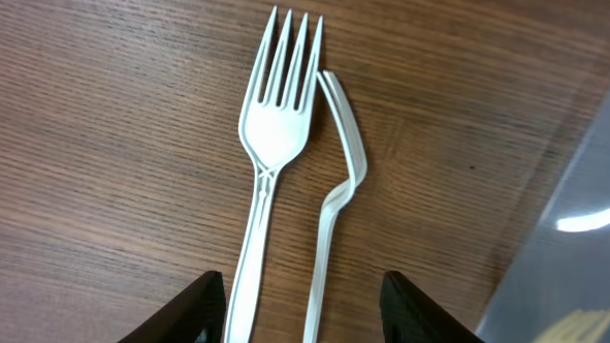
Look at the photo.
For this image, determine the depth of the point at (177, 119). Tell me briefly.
Somewhere near 6 inches.
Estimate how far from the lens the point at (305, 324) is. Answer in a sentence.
Its depth is about 7 inches.
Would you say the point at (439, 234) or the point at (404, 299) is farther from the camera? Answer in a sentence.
The point at (439, 234) sits farther back.
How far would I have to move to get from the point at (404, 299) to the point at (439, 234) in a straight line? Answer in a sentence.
It comes to 3 inches.
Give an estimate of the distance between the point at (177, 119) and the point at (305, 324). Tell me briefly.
Looks like 5 inches.
